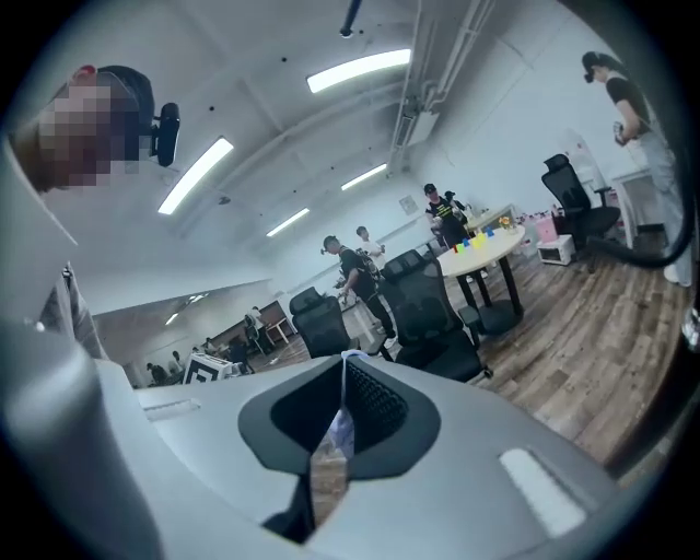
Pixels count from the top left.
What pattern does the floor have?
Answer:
Wood-grain planks
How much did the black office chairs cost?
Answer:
I can't tell the price of the chairs from this photo.
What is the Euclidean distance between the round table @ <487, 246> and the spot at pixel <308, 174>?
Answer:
Around 3.54 metres
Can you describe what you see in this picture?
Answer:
A wide, tilted fisheye view over a light grey device with a dark-rimmed opening shows a white-walled room with several people, black office chairs, a table with small colourful objects on it, and long ceiling lights.
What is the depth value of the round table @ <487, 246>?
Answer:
Around 1.08 metres
